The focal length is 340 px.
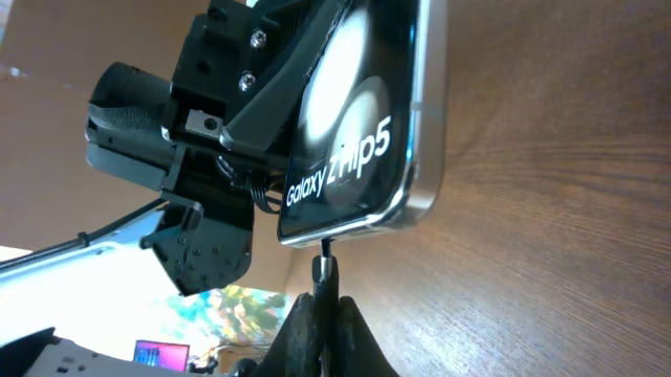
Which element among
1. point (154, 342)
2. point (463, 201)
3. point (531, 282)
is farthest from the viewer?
point (154, 342)

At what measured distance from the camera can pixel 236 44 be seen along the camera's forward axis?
0.156 meters

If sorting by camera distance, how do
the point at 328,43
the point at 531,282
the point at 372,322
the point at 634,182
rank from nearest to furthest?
the point at 328,43 < the point at 634,182 < the point at 531,282 < the point at 372,322

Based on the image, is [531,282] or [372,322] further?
[372,322]

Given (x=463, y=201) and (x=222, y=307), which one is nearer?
(x=463, y=201)

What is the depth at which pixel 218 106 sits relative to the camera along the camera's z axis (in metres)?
0.159

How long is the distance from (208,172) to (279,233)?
16.2 cm

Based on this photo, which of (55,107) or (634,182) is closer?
(634,182)

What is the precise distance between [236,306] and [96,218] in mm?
1855

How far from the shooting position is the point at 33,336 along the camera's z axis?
1.025 ft

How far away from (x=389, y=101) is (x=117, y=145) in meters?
0.216

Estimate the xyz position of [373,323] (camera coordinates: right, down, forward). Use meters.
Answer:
(0.055, 0.180, 0.452)

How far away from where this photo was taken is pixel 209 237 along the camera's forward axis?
0.248m

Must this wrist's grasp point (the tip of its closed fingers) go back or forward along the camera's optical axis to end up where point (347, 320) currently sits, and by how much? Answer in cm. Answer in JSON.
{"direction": "back", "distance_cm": 2.0}

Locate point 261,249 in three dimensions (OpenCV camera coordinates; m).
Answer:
(-0.198, 0.173, 0.951)

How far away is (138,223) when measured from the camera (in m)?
0.264

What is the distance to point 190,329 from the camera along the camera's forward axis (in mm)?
2385

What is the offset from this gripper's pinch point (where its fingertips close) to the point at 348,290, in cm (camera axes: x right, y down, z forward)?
(2.6, 13.1, 45.3)

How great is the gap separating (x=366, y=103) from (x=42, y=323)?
33.2 cm

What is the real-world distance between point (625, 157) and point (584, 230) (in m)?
0.051

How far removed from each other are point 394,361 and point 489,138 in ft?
0.870

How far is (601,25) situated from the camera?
24.3 centimetres

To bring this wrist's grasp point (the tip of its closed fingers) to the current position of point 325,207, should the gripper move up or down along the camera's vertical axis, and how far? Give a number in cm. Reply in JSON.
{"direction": "up", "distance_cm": 3.0}

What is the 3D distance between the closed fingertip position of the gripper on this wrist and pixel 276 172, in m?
0.108

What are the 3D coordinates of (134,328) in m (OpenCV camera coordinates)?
(-1.332, 0.947, 2.272)

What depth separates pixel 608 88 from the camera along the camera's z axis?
228 millimetres

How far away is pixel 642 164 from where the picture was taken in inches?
7.83
